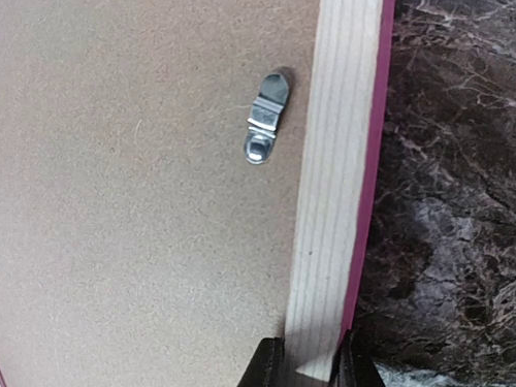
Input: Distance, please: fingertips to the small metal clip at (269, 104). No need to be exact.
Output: 3 inches
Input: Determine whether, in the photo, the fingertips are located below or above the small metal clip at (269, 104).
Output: below
